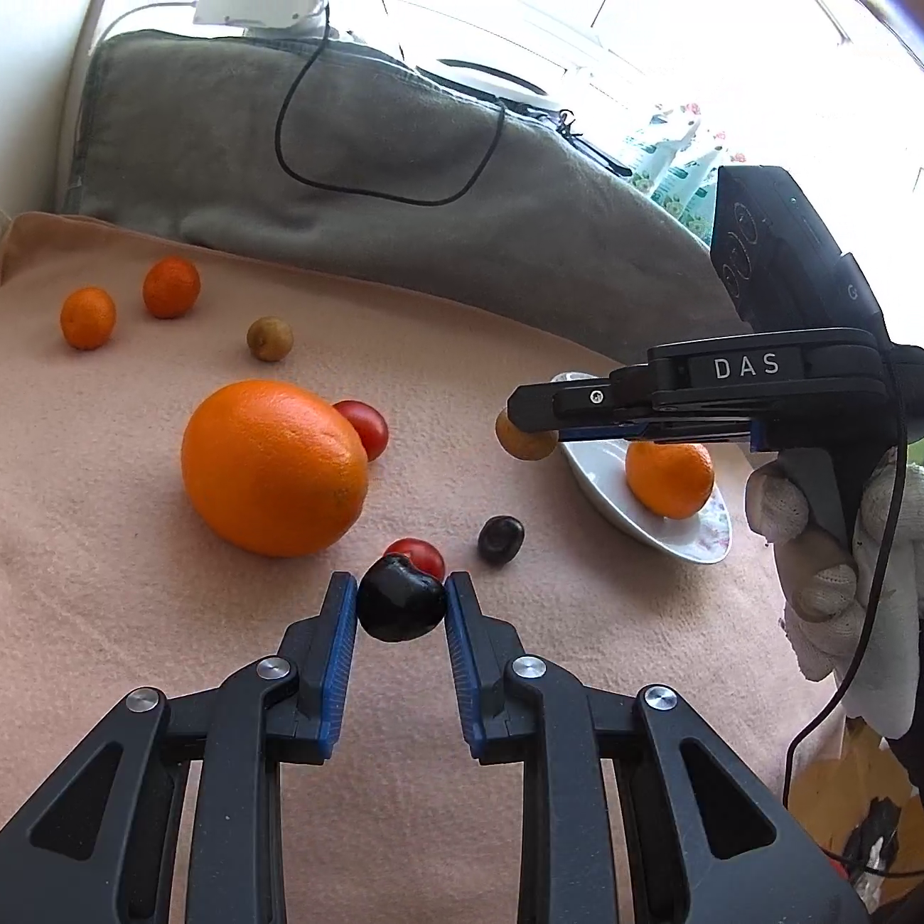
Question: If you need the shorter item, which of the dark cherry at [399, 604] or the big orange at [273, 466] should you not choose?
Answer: the big orange

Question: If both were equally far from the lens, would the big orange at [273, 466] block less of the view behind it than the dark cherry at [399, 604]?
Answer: no

